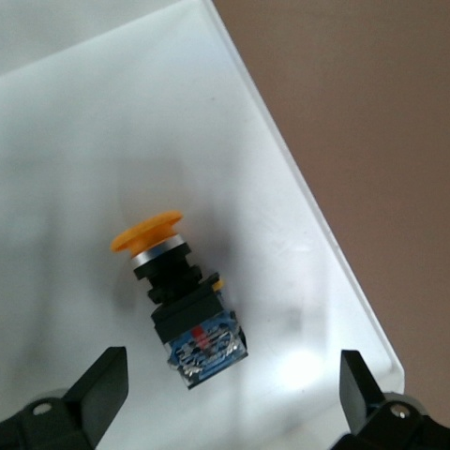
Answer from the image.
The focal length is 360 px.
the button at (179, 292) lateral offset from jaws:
1.1 in left
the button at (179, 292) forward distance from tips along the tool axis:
0.6 in
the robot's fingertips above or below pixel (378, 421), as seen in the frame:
above
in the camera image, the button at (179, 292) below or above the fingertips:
above
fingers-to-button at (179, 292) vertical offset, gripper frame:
1.0 in up
